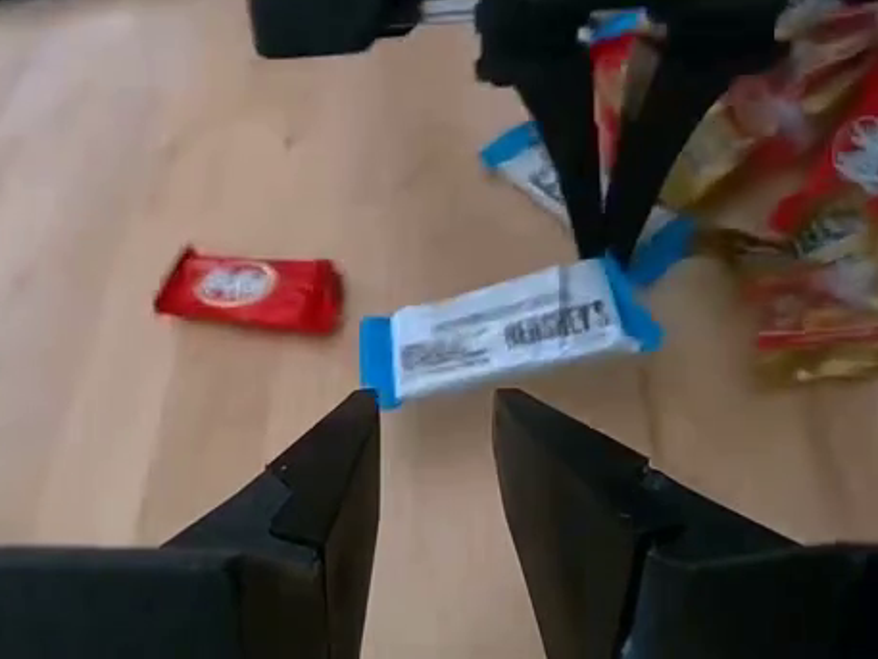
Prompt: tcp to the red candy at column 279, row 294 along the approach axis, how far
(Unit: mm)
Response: About 150 mm.

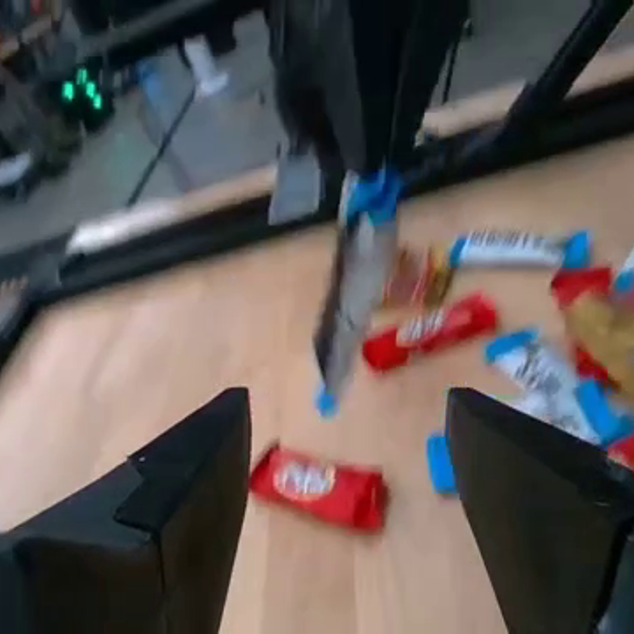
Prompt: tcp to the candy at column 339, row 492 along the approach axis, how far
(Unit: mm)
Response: About 155 mm.

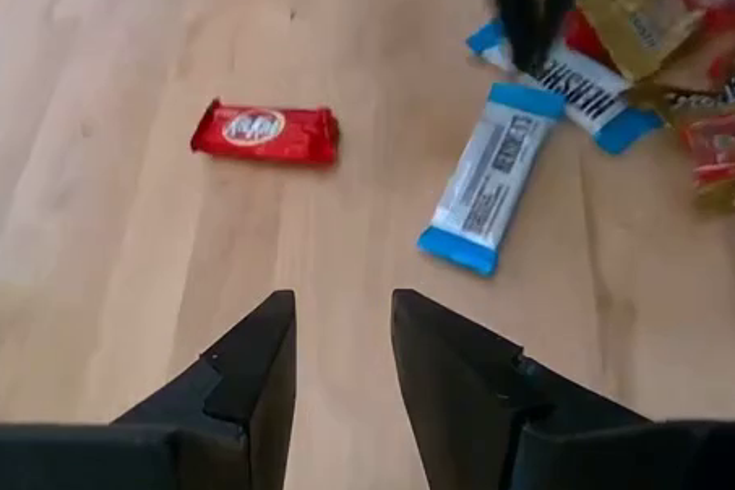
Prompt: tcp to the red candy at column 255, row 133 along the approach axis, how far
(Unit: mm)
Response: About 188 mm.

